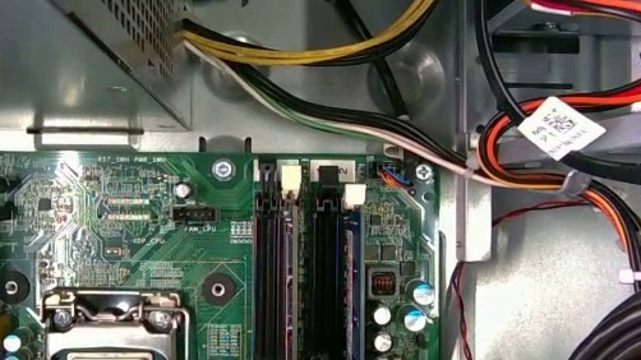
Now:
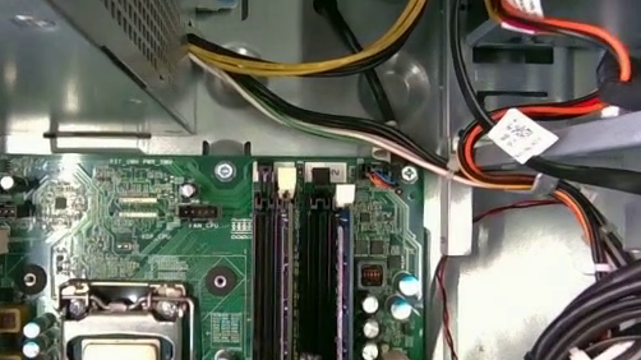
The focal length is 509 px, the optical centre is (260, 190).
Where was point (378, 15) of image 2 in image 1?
[389, 2]
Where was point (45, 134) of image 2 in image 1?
[28, 130]
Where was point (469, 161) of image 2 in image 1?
[491, 158]
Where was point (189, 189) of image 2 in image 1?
[184, 189]
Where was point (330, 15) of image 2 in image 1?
[337, 2]
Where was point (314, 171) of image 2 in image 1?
[321, 170]
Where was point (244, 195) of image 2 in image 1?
[244, 196]
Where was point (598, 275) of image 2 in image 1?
[637, 284]
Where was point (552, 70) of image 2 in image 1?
[578, 61]
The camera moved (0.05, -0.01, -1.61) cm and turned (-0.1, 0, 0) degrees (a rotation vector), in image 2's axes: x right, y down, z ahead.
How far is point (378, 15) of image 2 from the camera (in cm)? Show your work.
Same point in image 1: (389, 2)
Lens distortion: small
Without the rotation = (389, 2) rotated by (0.1, 0, 0) degrees = (389, 1)
Shift in y = 1 - 15 = -14 px
Pixels from centre = 1 - 190 = -189 px
Depth = (focal length * move down - pixels from centre * move ahead) / shift = (509 * (-0.01) - (-189) * (-1.61)) / (-14) = (-5.09 - 304.29) / (-14) = -309.38 / (-14) = 22.1 cm
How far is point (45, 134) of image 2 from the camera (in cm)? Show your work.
Same point in image 1: (28, 130)
Lens distortion: small
Without the rotation = (28, 130) rotated by (0.1, 0, 0) degrees = (28, 129)
Shift in x = 28 - 45 = -17 px
Pixels from centre = 28 - 260 = -232 px
Depth = (focal length * move right - pixels from centre * move ahead) / shift = (509 * 0.05 - (-232) * (-1.61)) / (-17) = (25.45 - 373.52) / (-17) = -348.07 / (-17) = 20.5 cm
